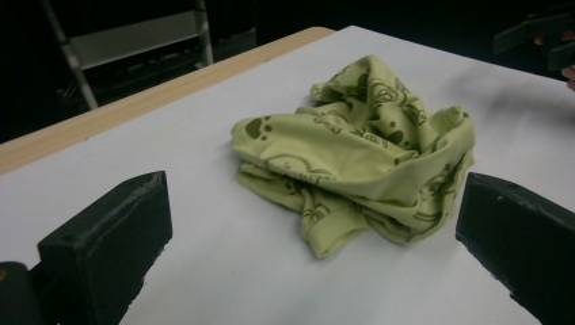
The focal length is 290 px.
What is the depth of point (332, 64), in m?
0.516
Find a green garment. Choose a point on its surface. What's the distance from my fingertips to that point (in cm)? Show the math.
Where the fingertips would meet: pixel (314, 179), depth ≈ 11.2 cm
Green garment: pixel (360, 160), depth ≈ 26.0 cm
Ahead = object depth - fingertip depth = 26.0 - 11.2 = 14.8 cm
Right of the fingertips ≈ 5.5 cm
Down from the fingertips ≈ -0.8 cm
Distance = √(ahead² + right² + down²) = √(14.8² + 5.5² + (-0.8)²) = 15.8 cm
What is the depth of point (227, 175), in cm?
30.2
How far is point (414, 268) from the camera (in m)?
0.232
